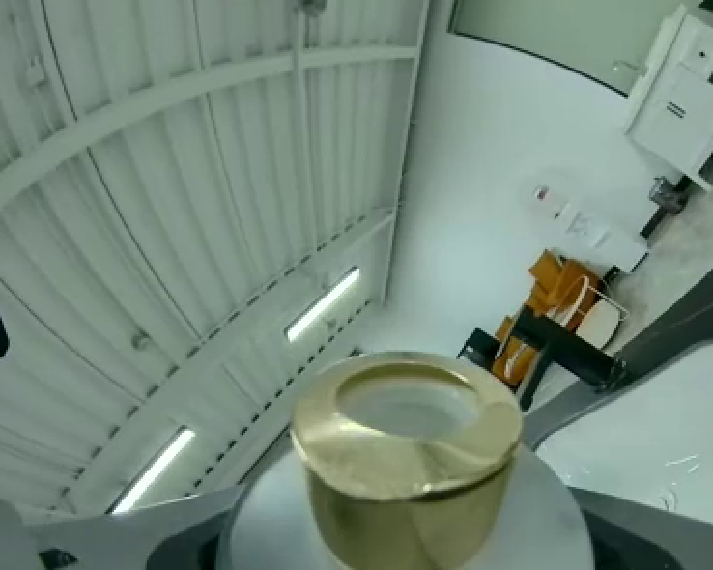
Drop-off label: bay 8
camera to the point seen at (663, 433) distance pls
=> 0.19 metres
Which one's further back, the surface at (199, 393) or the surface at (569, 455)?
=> the surface at (199, 393)
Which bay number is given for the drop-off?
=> The drop-off is bay 8.
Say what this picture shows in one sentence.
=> A tilted wide-angle view of a room with a pale ribbed ceiling, with a round gold-coloured metal piece close to the camera and orange furniture in the background.
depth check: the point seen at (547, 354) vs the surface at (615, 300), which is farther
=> the surface at (615, 300)
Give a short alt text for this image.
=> Gold metal ring beneath a ribbed ceiling
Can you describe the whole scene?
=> A shiny gold-coloured cylinder with a round opening sits in the foreground on a pale, rounded base. Behind it, a white ribbed ceiling with beams and two lit strip lights fills the left side. On the right are a white wall, some orange furniture, a white cabinet and part of a white surface with a dark edge.
